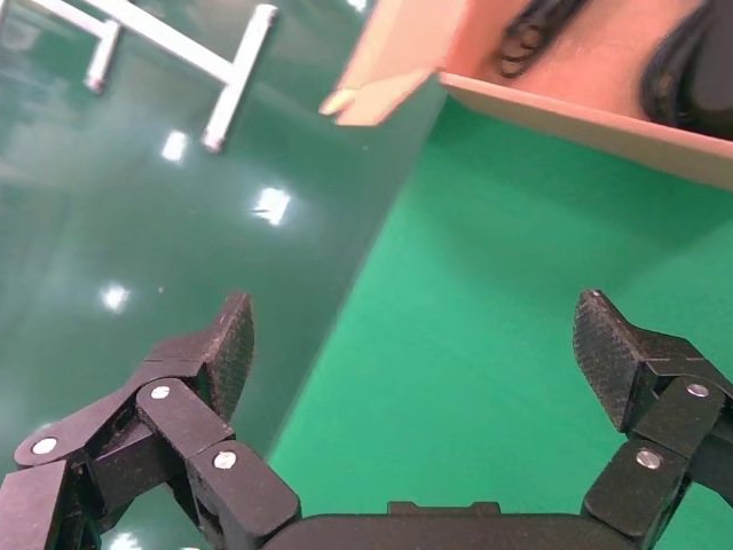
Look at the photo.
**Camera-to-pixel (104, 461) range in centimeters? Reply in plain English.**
The distance between the camera and pixel (104, 461) comes out to 9.5 cm.

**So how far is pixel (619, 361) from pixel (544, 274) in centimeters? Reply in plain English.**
Straight-line distance, pixel (619, 361) to pixel (544, 274): 18.1 cm.

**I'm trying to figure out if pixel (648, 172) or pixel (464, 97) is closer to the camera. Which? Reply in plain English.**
For pixel (648, 172) versus pixel (464, 97), closer to the camera is pixel (648, 172).

